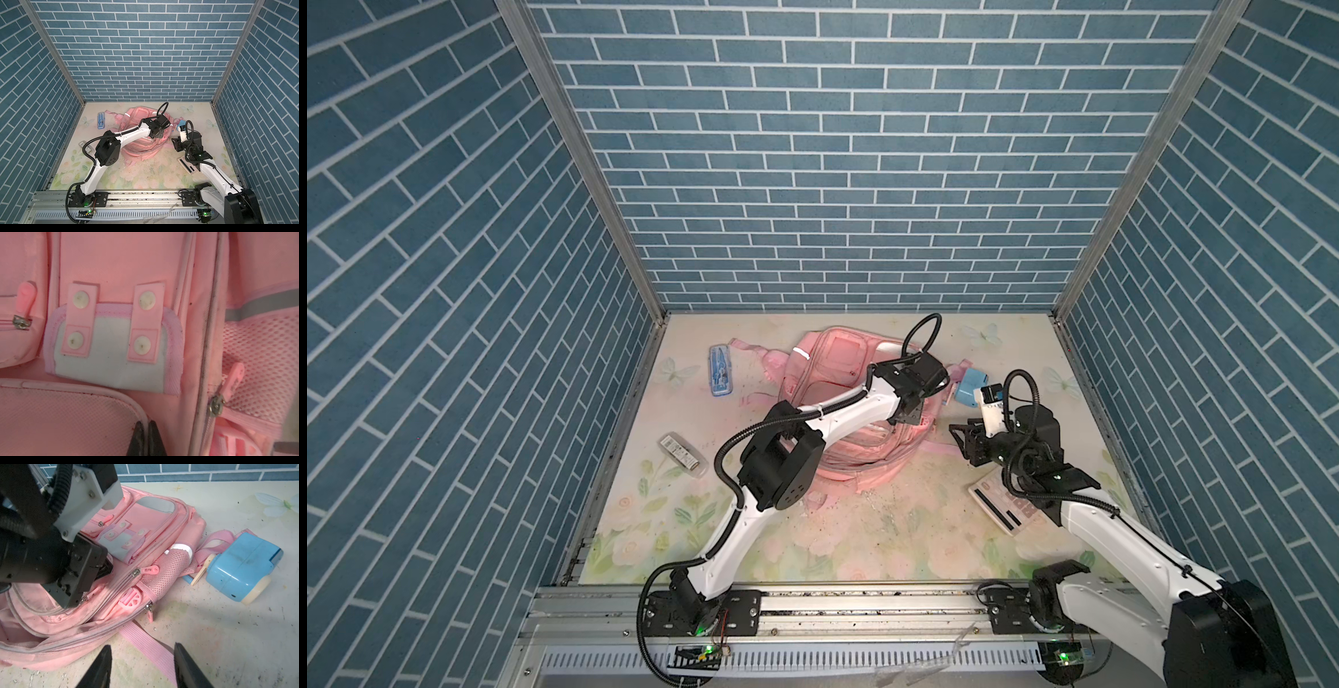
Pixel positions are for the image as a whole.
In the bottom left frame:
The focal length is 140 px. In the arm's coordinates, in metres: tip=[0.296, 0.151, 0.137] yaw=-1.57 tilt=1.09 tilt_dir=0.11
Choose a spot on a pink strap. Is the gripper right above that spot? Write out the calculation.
Pink strap: at (144, 641)
Where the gripper would land: (157, 663)
Gap right in the image ~ -0.018 m
Gap up in the image ~ 0.028 m
Image right, in the arm's axes = (cos(yaw), sin(yaw)) = (cos(-1.57), sin(-1.57)) = (0.001, -1.000)
Image up, in the arm's axes = (-sin(yaw), cos(yaw)) = (1.000, 0.001)
Move = gap right * image right + gap up * image up = -0.018 * (0.001, -1.000) + 0.028 * (1.000, 0.001) = (0.028, 0.018) m
New position = tip + move = (0.296, 0.151) + (0.028, 0.018) = (0.324, 0.169) m
Length of the move = sqrt(0.028**2 + 0.018**2) = 0.033 m
Lined up (within 0.02 m)? 0.033 >= 0.02, so no
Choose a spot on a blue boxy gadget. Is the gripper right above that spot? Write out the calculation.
Blue boxy gadget: at (244, 566)
Where the gripper would land: (157, 663)
Gap right in the image ~ 0.130 m
Gap up in the image ~ 0.097 m
Image right, in the arm's axes = (cos(yaw), sin(yaw)) = (cos(-1.57), sin(-1.57)) = (0.001, -1.000)
Image up, in the arm's axes = (-sin(yaw), cos(yaw)) = (1.000, 0.001)
Move = gap right * image right + gap up * image up = 0.130 * (0.001, -1.000) + 0.097 * (1.000, 0.001) = (0.097, -0.130) m
New position = tip + move = (0.296, 0.151) + (0.097, -0.130) = (0.393, 0.021) m
Length of the move = sqrt(0.097**2 + (-0.130)**2) = 0.162 m
Lined up (within 0.02 m)? 0.162 >= 0.02, so no
